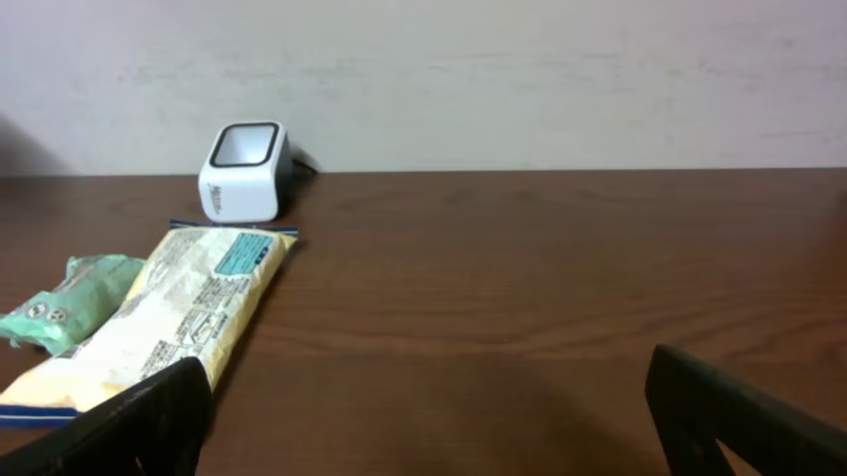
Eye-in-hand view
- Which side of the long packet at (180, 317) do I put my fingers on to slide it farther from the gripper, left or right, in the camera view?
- right
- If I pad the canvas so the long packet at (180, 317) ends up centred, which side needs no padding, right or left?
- right
